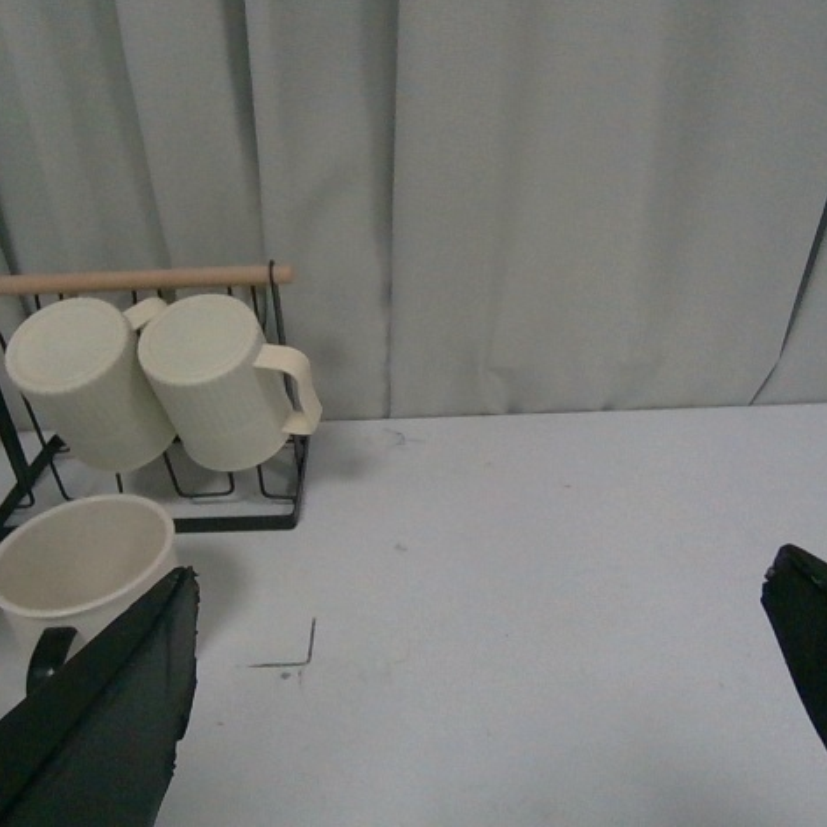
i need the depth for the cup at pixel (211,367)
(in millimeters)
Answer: Approx. 408 millimeters.
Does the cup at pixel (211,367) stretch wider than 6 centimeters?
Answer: Yes.
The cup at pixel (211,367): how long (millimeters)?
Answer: Approx. 117 millimeters.
